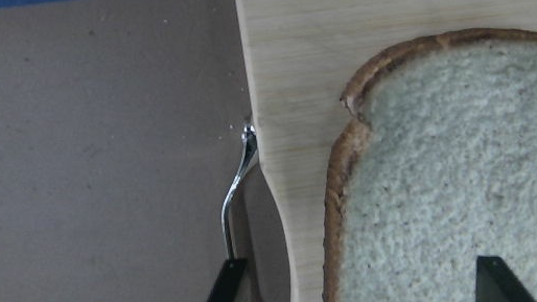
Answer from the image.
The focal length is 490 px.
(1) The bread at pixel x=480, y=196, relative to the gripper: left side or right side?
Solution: Right
